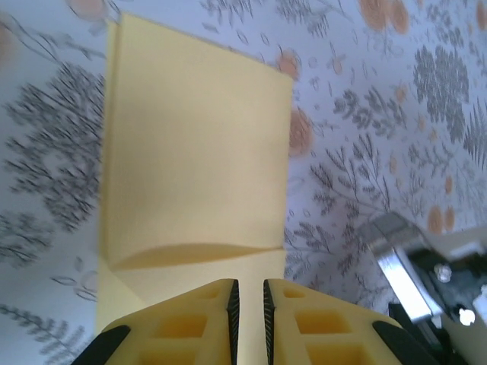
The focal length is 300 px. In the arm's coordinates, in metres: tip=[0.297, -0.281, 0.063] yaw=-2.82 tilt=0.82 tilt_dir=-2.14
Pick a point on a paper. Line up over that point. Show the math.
Paper: pixel (198, 152)
Going straight down, the gripper lands at: (182, 263)
Gap right in the image: about 0.008 m
Gap up in the image: about 0.049 m
Image right, in the arm's axes = (cos(yaw), sin(yaw)) = (cos(-2.82), sin(-2.82)) = (-0.949, -0.316)
Image up, in the arm's axes = (-sin(yaw), cos(yaw)) = (0.316, -0.949)
Move = gap right * image right + gap up * image up = 0.008 * (-0.949, -0.316) + 0.049 * (0.316, -0.949) = (0.008, -0.049) m
Goal = tip + move = (0.297, -0.281) + (0.008, -0.049) = (0.305, -0.330) m
Length of the move = sqrt(0.008^2 + (-0.049)^2) = 0.050 m
Lined up before the move (within 0.02 m)? 0.050 >= 0.02, so no
